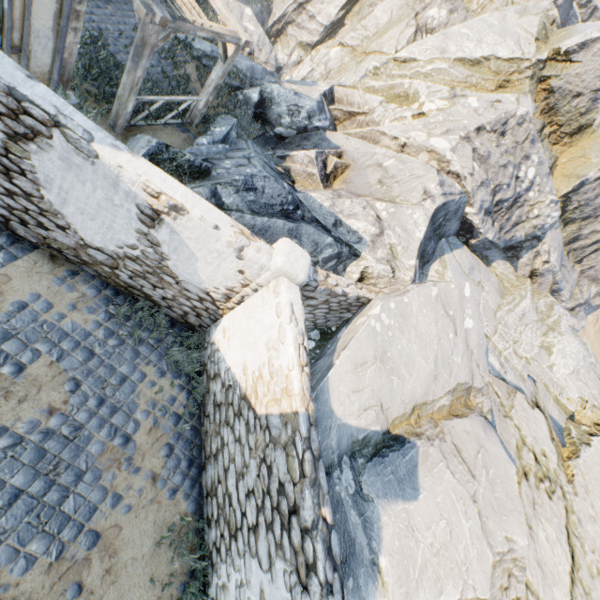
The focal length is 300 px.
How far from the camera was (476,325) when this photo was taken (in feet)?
24.9

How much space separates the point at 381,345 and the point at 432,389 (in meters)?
1.48

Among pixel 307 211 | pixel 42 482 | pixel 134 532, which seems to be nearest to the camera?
pixel 42 482

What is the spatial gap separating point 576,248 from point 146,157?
2583 centimetres

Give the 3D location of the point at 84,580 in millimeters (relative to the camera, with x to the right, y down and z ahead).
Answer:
(-3056, 3989, 4262)

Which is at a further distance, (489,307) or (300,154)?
(489,307)

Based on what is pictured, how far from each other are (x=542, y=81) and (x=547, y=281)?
36.9ft

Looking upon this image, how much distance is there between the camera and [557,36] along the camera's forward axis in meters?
17.4

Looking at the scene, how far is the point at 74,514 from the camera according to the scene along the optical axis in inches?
175

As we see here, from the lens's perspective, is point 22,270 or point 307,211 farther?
point 307,211

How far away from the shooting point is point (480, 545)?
449cm

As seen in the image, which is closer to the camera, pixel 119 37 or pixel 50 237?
pixel 50 237

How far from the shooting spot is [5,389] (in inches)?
177

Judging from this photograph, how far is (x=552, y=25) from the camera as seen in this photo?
1844cm

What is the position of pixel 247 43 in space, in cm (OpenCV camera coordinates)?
(-138, -681, 797)

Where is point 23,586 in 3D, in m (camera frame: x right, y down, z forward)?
(-3.58, 3.72, 3.89)

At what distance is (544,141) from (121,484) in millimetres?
24548

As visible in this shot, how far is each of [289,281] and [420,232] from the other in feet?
17.9

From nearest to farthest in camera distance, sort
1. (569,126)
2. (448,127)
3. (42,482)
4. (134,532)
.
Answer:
(42,482), (134,532), (448,127), (569,126)

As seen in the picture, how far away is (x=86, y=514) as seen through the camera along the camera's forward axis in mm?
4543

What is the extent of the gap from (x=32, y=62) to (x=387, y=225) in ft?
28.0

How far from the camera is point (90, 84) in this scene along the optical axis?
25.5ft

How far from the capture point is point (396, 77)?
18516mm
